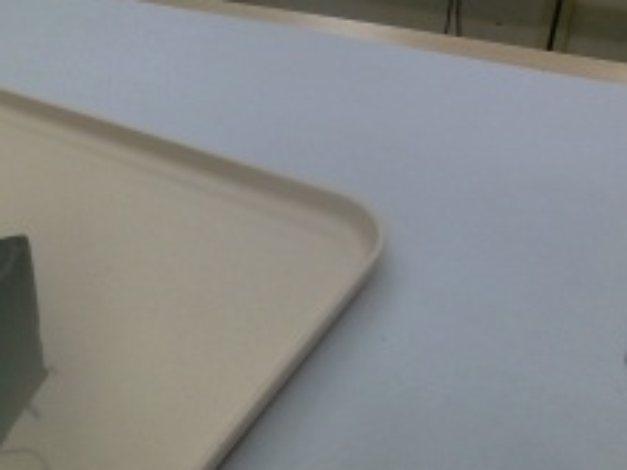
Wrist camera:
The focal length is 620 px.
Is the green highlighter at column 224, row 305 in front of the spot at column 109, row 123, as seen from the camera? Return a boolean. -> not in view
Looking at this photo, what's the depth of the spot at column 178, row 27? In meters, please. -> 0.510 m
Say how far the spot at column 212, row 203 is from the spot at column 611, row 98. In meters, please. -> 0.276 m
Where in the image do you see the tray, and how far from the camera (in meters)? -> column 104, row 229, 0.274 m
